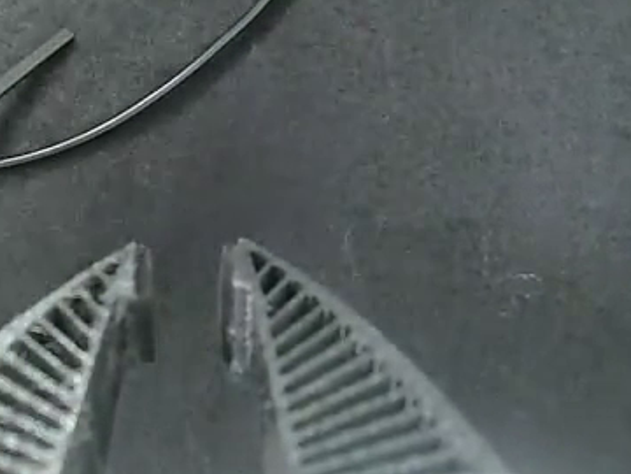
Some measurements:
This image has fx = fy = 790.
Please estimate how far the spot at pixel (460, 292) lies from the spot at pixel (53, 97). I need it in centimetres. Tell me briefly.
Close to 12.3 cm.
If I'm looking through this camera, how far away is the spot at pixel (311, 127) in centimetres? Tell me briefly.
The camera is 22.1 cm from the spot at pixel (311, 127).
From the spot at pixel (111, 225), how far is the spot at pixel (186, 429) in centimetres? Tell me briefly.
About 5.6 cm.
Tell me if the spot at pixel (432, 16) is nearer to the camera than 50 cm. Yes or no?
yes
Give the depth of the spot at pixel (572, 366) relative to the camera. I need it in centimetres. Tell me briefly.
The depth is 21.3 cm.
What is the depth value of the spot at pixel (460, 292) in centimetres? Tell me briefly.
It's about 21.5 cm away.
